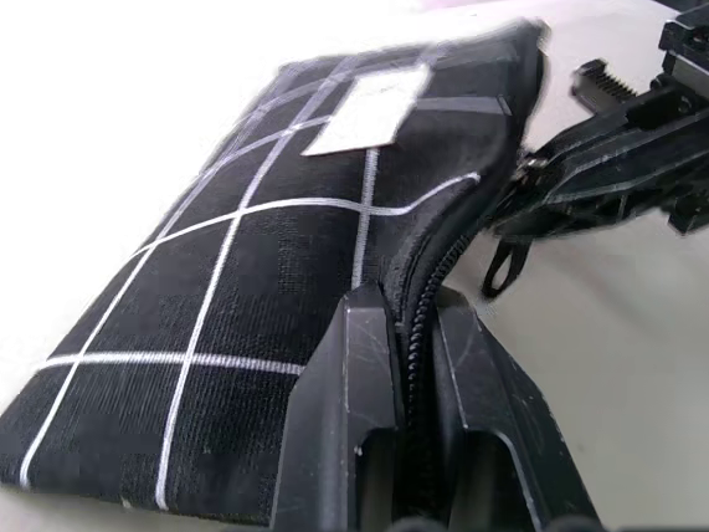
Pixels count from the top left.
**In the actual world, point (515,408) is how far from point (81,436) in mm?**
100mm

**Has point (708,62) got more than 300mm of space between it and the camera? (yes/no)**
no

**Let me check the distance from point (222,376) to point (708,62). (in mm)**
162mm

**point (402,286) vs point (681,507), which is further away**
point (681,507)

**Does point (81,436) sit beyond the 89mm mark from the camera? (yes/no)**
yes

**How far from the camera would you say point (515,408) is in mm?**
62mm

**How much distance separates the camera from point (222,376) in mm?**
105mm

